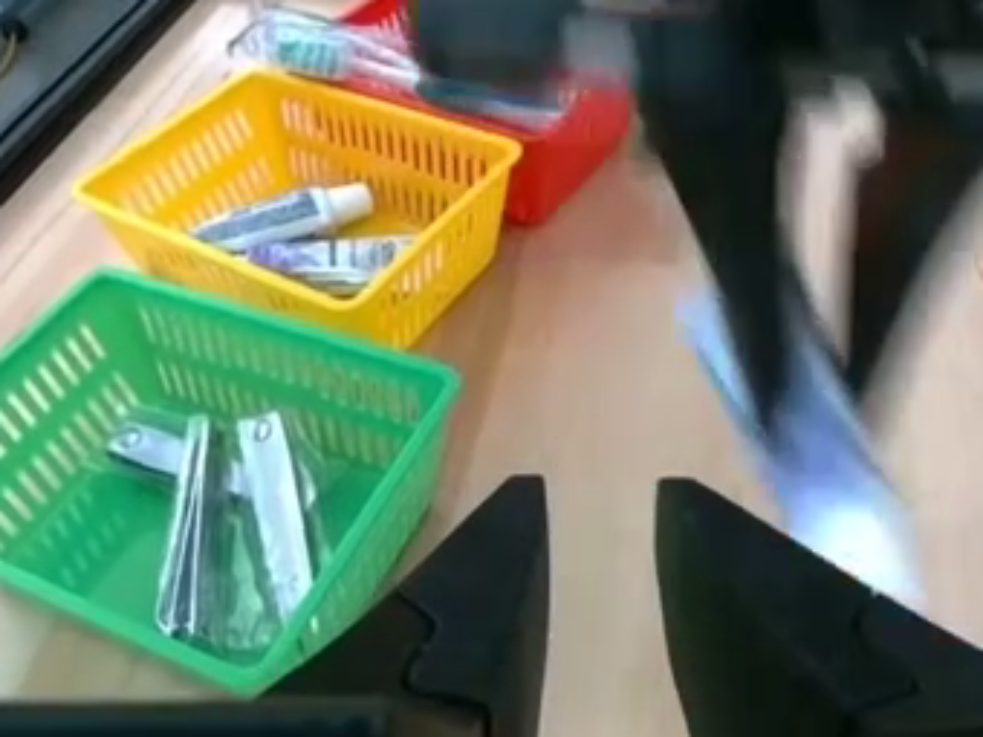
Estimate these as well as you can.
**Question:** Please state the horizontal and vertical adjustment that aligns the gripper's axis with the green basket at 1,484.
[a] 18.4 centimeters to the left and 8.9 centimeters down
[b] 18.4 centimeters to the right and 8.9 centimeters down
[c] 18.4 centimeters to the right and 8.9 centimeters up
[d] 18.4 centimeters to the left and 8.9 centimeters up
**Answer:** a

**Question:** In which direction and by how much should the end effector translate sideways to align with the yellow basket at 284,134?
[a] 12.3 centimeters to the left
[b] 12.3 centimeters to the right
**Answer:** a

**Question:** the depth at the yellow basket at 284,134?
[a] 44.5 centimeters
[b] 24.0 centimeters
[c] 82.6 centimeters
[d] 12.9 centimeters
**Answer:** a

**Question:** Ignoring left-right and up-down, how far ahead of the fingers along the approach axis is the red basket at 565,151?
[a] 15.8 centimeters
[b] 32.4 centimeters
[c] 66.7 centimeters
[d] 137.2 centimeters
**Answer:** b

